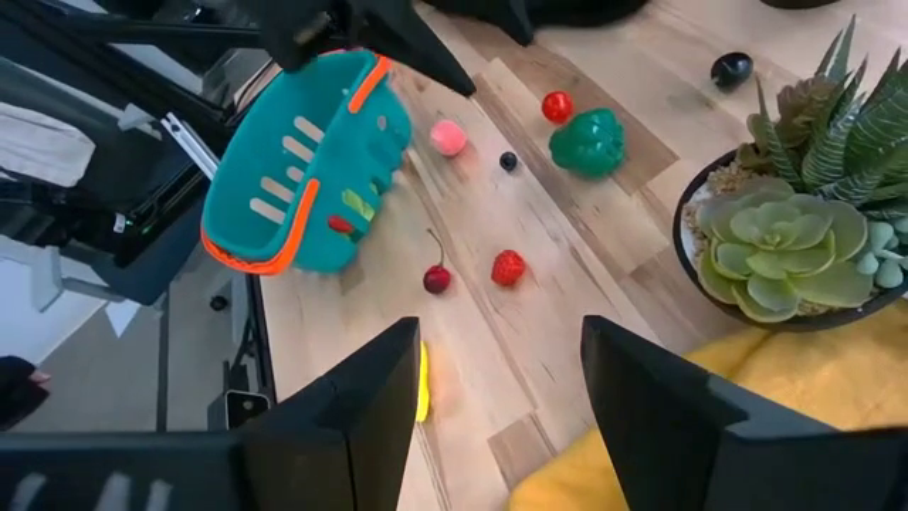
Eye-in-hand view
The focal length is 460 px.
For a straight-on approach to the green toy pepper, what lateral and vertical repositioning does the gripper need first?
Right by 7.8 cm, up by 1.8 cm
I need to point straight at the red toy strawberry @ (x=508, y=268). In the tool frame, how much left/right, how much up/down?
Right by 2.4 cm, down by 7.4 cm
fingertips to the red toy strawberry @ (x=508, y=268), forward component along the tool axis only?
Around 22.3 cm
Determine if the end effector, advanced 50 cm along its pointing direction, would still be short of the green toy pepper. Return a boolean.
False
